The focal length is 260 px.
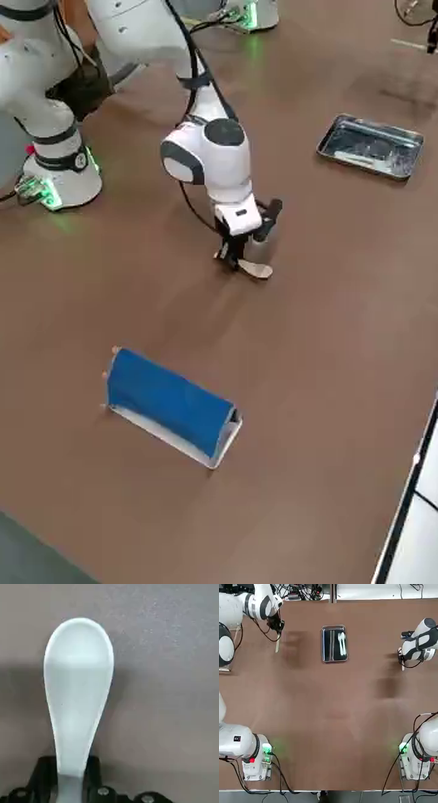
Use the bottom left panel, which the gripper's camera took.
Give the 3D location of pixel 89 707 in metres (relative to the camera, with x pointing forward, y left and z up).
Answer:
(0.137, 0.010, -0.007)

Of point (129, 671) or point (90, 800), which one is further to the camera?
point (129, 671)

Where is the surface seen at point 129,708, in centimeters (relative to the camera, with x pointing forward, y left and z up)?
(15.2, -1.1, -0.8)

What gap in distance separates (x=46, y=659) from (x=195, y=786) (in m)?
0.113

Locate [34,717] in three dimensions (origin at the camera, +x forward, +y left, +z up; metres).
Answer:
(0.148, 0.043, -0.014)

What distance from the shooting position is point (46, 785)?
133 mm

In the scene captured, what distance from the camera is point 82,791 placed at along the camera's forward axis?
0.462 ft

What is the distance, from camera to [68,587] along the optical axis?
0.141 metres

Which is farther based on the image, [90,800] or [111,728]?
[111,728]

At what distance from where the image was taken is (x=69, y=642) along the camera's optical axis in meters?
0.133

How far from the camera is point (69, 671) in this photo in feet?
0.440

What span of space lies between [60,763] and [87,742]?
0.69 inches

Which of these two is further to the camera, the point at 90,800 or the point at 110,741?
the point at 110,741

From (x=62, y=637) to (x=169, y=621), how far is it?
0.060 m

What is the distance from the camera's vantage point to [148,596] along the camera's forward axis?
144mm

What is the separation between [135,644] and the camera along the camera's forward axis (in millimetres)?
147

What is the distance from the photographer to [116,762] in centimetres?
15.5

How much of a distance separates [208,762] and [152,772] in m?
0.033

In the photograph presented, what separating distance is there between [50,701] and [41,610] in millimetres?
52

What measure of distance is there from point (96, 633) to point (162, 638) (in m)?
0.039

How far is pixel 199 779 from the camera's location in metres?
0.160
